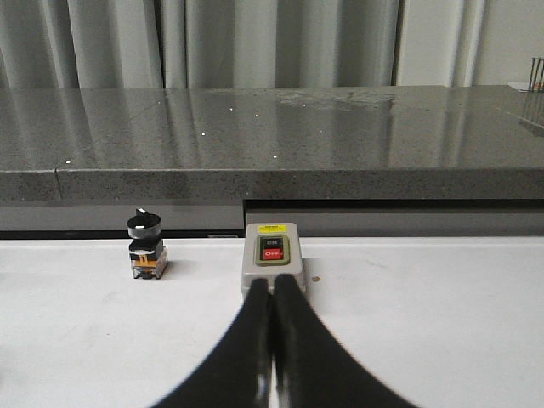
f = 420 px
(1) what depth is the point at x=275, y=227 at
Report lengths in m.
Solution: about 0.460 m
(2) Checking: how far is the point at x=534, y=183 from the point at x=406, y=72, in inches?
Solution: about 25.4 in
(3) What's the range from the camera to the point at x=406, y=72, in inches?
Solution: about 42.2 in
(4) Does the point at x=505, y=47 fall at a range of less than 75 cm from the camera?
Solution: no
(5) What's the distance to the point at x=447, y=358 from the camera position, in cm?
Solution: about 35.2 cm
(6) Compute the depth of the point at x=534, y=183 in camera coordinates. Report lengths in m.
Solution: about 0.500 m
